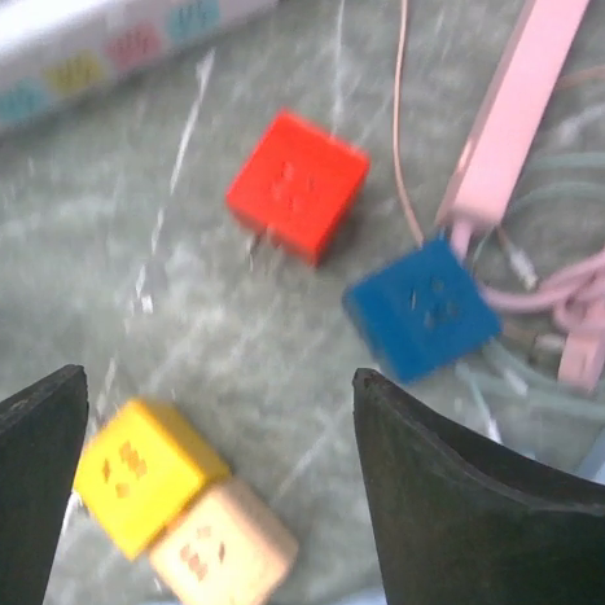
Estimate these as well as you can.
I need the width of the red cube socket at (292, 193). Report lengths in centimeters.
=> 6.0 centimeters
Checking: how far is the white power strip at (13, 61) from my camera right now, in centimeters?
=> 32.2 centimeters
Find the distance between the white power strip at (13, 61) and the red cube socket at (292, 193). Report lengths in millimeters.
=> 179 millimeters
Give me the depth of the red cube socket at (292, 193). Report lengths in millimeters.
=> 300 millimeters
